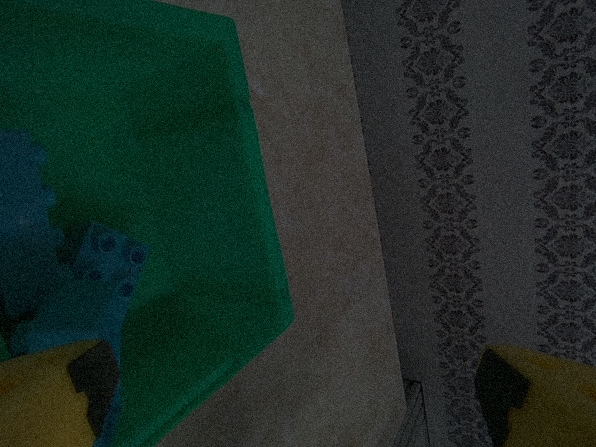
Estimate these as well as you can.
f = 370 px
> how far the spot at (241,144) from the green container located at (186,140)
about 0.033 meters
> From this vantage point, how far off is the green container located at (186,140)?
about 0.175 meters
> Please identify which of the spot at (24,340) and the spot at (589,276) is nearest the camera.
the spot at (24,340)
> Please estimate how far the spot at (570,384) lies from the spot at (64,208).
about 0.190 meters
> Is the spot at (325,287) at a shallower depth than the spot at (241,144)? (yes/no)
no
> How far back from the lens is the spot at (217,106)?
about 0.159 meters
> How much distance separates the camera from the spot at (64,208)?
about 0.168 meters
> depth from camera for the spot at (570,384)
about 0.069 meters
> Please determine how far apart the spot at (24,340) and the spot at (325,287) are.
about 0.278 meters
